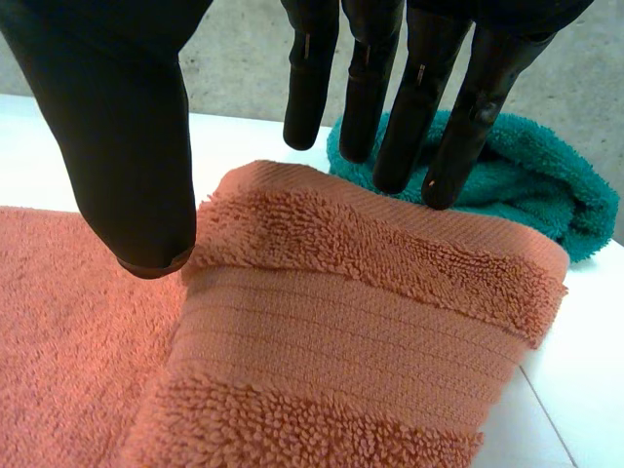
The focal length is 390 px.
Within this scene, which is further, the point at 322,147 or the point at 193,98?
the point at 193,98

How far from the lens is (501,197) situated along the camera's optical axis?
0.782 feet

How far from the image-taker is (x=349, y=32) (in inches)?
21.68

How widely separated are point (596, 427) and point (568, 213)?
138mm

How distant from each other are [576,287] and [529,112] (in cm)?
47.1

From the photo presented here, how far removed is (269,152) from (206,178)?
11.6cm

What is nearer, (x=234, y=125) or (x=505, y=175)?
(x=505, y=175)

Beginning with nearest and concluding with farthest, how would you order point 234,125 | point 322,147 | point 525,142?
point 525,142 → point 322,147 → point 234,125

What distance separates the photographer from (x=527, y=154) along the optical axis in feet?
0.688

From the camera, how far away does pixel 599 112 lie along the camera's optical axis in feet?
1.878

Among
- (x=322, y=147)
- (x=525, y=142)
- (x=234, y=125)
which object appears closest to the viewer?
(x=525, y=142)

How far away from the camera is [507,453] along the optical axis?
0.118 meters

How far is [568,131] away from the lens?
587mm

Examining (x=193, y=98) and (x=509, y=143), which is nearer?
(x=509, y=143)

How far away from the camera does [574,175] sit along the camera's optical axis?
0.694ft

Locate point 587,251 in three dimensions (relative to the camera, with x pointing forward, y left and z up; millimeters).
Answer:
(227, -166, -12)

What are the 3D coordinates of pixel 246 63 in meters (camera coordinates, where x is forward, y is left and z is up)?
(0.582, 0.095, 0.254)

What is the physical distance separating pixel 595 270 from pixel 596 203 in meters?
0.041

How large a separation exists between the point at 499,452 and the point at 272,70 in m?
0.573

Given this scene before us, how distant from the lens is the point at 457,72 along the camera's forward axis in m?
0.561

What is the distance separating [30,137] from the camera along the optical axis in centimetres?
38.2

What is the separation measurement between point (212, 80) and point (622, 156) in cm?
65.4

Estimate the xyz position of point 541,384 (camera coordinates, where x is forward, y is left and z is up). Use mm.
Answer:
(143, -88, -58)
